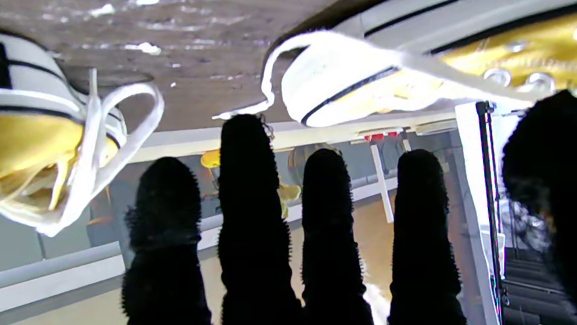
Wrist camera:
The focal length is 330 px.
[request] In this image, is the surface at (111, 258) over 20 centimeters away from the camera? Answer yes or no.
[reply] yes
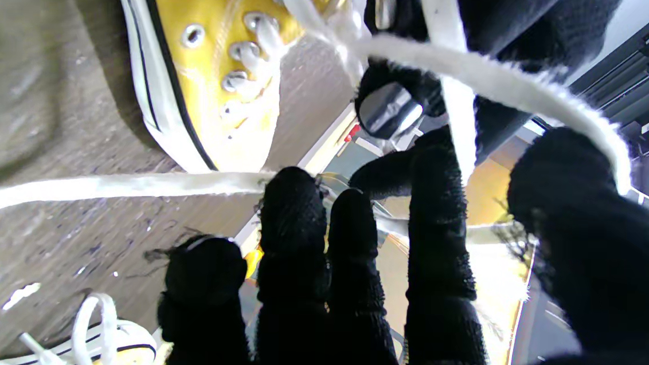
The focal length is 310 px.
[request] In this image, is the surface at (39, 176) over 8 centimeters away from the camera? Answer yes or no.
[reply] yes
